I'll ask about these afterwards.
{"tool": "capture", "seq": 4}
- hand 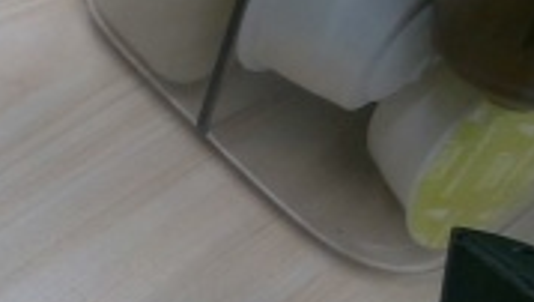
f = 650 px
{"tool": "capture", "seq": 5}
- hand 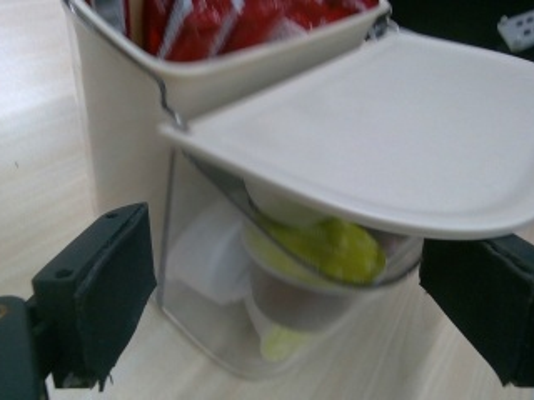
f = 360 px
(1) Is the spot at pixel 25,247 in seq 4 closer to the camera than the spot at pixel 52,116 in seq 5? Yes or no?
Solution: Yes.
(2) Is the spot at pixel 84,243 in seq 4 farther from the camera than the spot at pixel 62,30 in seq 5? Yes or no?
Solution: No.
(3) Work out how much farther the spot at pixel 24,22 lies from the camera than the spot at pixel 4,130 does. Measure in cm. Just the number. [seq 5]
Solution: 8.5
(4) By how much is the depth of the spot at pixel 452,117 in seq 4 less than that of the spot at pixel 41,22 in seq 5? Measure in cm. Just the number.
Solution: 17.8
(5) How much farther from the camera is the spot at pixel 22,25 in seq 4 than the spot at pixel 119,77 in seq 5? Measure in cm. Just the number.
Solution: 8.7
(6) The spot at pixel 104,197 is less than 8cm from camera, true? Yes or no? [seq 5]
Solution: No.
